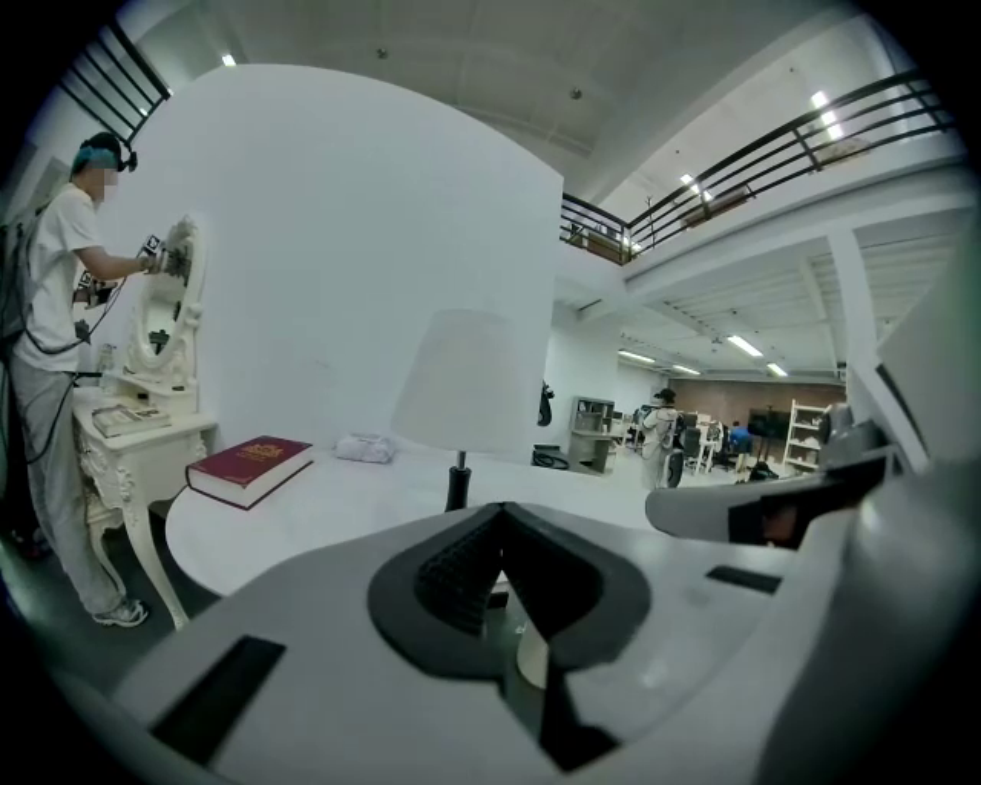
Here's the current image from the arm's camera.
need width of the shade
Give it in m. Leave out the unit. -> 0.146
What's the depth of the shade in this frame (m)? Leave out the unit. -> 0.275
